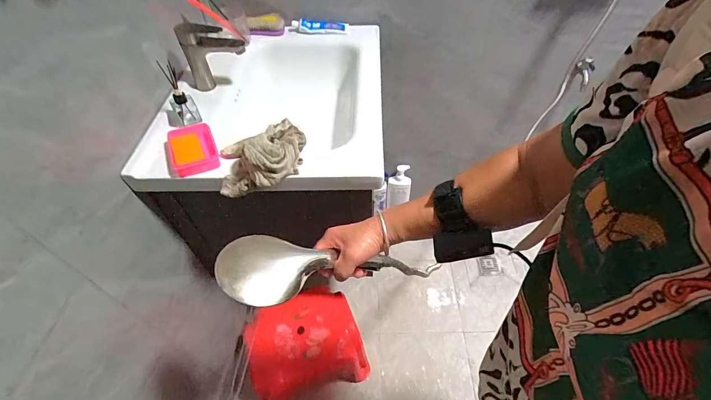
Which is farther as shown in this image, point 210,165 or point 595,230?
point 210,165

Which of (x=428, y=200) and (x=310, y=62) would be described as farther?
(x=310, y=62)

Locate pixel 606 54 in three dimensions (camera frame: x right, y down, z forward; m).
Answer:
(0.786, -0.455, 1.067)

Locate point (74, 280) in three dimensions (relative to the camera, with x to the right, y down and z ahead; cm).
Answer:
(-41.5, 11.9, 53.2)

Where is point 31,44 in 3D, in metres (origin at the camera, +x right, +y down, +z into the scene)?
(-0.419, -0.202, 0.472)

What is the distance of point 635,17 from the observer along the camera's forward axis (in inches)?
40.08

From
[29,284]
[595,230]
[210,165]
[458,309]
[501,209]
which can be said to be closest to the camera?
[595,230]

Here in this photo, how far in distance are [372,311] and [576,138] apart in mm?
1099

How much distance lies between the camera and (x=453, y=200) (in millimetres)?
427

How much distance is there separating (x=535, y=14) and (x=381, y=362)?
119.7 cm

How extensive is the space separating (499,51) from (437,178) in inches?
22.33

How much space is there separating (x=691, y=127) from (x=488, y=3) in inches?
44.60

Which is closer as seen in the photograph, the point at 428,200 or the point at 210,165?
the point at 428,200

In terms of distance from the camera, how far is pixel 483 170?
1.370 feet

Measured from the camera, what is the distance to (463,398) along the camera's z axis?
3.606 ft

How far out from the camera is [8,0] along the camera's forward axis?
0.450 metres

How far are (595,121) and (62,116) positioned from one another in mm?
650

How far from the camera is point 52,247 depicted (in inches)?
19.67

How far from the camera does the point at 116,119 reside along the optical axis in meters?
0.627

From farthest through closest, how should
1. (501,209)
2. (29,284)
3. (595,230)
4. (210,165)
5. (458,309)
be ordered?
(458,309), (210,165), (29,284), (501,209), (595,230)

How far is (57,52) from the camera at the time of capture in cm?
50.7

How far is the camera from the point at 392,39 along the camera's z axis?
40.19 inches

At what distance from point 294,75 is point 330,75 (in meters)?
0.110
